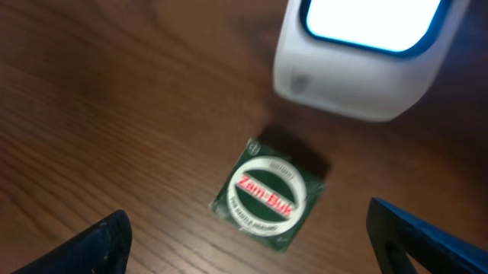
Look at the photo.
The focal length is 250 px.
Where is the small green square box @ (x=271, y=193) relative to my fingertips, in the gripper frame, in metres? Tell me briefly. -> It's 0.020 m right, 0.039 m down and 0.071 m forward.
